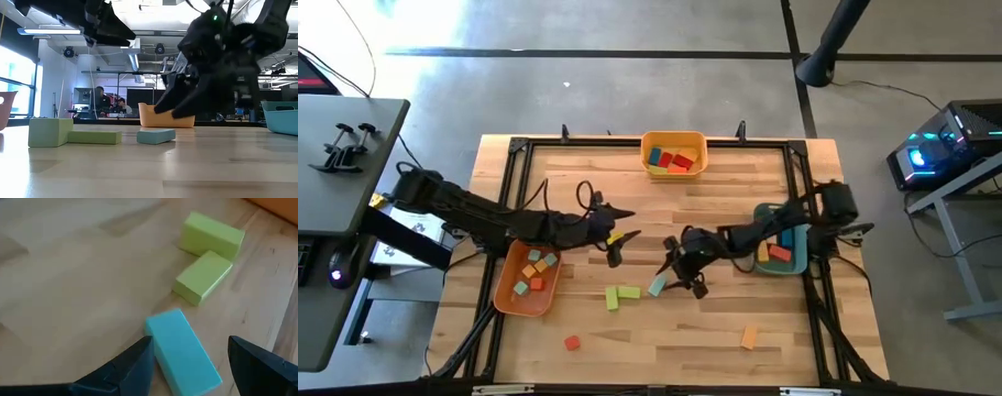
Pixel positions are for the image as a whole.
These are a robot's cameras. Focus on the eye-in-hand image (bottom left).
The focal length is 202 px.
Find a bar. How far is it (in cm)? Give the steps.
Position in the image: (203, 276)
Edges: (190, 265), (214, 287)
Size in the image = √((214 - 190)² + (287 - 265)²) = 33 px
Real size ≈ 3.0 cm
Distance from the camera = focal length · real size / size in the image = 202 · 3.0 / 33 = 18.4 cm
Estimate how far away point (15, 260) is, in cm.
17.1
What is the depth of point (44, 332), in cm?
13.8
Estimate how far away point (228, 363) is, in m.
0.149
